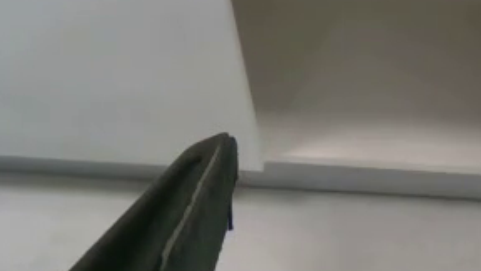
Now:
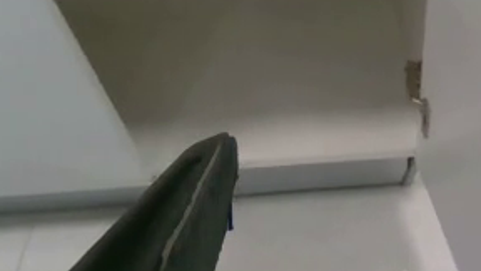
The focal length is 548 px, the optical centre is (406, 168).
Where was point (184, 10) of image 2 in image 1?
[302, 3]
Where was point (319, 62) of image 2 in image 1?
[432, 71]
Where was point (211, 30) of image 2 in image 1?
[327, 26]
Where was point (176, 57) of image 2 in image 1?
[292, 48]
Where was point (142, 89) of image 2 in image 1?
[259, 75]
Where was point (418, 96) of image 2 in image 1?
out of view
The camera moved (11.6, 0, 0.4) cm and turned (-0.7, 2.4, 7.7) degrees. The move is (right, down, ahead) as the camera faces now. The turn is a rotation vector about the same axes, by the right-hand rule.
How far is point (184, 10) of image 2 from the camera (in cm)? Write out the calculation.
In image 1: (302, 3)
Lens distortion: small
Without the rotation = (302, 3) rotated by (0.7, -2.4, -7.7) degrees = (256, 11)
Shift in x = 256 - 184 = 72 px
Pixels from centre = 256 - 406 = -150 px
Depth = (focal length × move right - pixels from centre × move ahead) / shift = (548 × 11.6 - (-150) × 0.4) / 72 = (6356.8 - (-60)) / 72 = 6416.8 / 72 = 89.1 cm
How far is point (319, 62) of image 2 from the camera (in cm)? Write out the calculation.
In image 1: (432, 71)
Lens distortion: small
Without the rotation = (432, 71) rotated by (0.7, -2.4, -7.7) degrees = (395, 63)
Shift in x = 395 - 319 = 76 px
Pixels from centre = 395 - 406 = -11 px
Depth = (focal length × move right - pixels from centre × move ahead) / shift = (548 × 11.6 - (-11) × 0.4) / 76 = (6356.8 - (-4.4)) / 76 = 6361.2 / 76 = 83.7 cm
